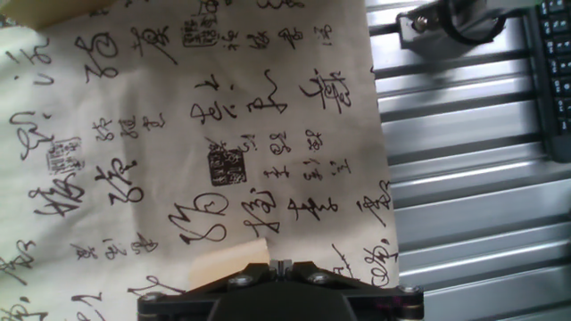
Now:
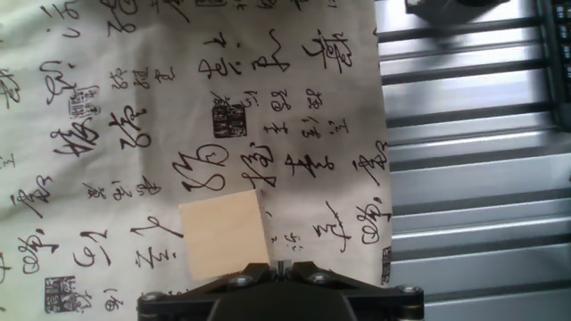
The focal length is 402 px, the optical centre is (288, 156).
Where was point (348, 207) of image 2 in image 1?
[355, 249]
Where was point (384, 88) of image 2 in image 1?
[383, 126]
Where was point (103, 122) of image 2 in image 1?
[89, 177]
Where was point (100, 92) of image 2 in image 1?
[82, 144]
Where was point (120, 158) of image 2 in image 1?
[110, 214]
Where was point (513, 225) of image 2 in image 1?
[511, 253]
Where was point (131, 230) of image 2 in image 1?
[128, 290]
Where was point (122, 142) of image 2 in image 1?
[111, 197]
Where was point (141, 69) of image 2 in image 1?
[128, 118]
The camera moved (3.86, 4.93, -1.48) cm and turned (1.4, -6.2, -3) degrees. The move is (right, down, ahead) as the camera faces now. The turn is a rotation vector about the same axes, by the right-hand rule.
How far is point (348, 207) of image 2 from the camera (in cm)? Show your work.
Match in image 1: (355, 249)
Lens distortion: small
Corrected for the turn = (355, 249) rotated by (-1.4, 6.2, 3) degrees = (396, 266)
Parallax in y = 266 - 207 = 59 px
Pixels from centre = 266 - 156 = 110 px
Depth = (focal length * move down - pixels from centre * move ahead) / parallax = (402 * 4.93 - 110 * (-1.48)) / 59 = (1981.86 - (-162.8)) / 59 = 2144.66 / 59 = 36.4 cm
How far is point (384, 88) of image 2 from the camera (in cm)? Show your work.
Match in image 1: (383, 126)
Lens distortion: small
Corrected for the turn = (383, 126) rotated by (-1.4, 6.2, 3) degrees = (431, 141)
Parallax in y = 141 - 88 = 53 px
Pixels from centre = 141 - 156 = -15 px
Depth = (focal length * move down - pixels from centre * move ahead) / parallax = (402 * 4.93 - (-15) * (-1.48)) / 53 = (1981.86 - 22.2) / 53 = 1959.66 / 53 = 37.0 cm
